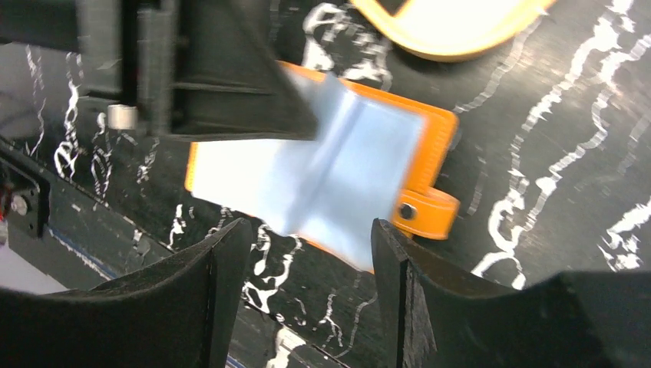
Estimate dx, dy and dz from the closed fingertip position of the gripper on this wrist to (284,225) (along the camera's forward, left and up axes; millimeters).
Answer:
(58, 18, -6)

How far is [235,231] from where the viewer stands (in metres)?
0.12

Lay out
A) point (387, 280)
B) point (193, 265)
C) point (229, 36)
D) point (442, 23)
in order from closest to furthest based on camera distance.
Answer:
point (193, 265) < point (387, 280) < point (229, 36) < point (442, 23)

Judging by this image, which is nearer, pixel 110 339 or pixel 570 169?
pixel 110 339

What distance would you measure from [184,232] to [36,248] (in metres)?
0.22

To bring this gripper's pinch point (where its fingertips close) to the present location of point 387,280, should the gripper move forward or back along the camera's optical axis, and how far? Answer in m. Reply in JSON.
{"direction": "back", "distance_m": 0.036}

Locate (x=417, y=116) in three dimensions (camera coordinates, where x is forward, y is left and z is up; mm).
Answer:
(168, -46, 36)

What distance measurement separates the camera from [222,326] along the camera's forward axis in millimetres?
109

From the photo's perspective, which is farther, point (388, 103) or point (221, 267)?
point (388, 103)

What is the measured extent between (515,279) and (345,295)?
4.12 inches

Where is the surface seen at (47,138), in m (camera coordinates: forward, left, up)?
(0.301, 0.255, 0.045)

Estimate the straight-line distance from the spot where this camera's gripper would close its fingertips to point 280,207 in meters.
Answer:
0.06

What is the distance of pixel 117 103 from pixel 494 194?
0.586ft

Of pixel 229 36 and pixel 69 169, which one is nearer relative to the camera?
pixel 229 36

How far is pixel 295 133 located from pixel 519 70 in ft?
0.38

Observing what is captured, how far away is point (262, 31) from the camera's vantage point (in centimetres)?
20.2

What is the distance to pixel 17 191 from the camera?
0.33 meters

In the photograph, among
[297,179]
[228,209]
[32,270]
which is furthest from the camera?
[32,270]

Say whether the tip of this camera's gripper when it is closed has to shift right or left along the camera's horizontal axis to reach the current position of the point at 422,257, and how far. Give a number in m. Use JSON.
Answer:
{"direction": "right", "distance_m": 0.035}

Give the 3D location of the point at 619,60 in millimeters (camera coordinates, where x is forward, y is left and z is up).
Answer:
(146, -130, 56)

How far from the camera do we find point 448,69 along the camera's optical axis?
0.560ft

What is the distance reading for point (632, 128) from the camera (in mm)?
150

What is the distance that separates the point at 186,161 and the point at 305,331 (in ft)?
0.51

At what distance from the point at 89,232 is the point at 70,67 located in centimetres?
15.0

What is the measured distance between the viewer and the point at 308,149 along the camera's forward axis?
0.19 m

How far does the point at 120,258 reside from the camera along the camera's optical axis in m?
0.31

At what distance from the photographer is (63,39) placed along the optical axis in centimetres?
12.2
